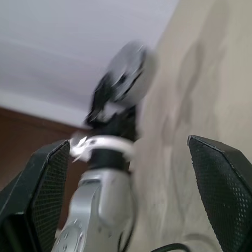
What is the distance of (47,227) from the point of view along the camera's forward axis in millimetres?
69

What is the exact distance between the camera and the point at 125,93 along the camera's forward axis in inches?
9.65

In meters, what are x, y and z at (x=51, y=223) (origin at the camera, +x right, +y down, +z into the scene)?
(-0.026, 0.035, 0.073)

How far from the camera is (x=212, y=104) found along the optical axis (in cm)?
28.3

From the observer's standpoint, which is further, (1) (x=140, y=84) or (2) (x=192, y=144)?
(1) (x=140, y=84)

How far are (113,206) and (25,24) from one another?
865 millimetres

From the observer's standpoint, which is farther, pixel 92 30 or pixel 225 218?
pixel 92 30

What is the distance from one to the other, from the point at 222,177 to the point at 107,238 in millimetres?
175

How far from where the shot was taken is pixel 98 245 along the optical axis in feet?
0.661

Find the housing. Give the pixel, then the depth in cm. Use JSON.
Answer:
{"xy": [126, 78], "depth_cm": 24.5}

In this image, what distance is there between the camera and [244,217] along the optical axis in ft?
0.218

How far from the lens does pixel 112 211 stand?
21.7 centimetres

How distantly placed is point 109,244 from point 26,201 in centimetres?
18.6

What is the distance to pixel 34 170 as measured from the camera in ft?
0.221

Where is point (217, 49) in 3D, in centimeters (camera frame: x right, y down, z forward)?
(12.9, -10.9, 30.8)

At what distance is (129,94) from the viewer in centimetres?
24.6

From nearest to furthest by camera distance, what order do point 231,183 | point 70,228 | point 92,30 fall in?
point 231,183, point 70,228, point 92,30
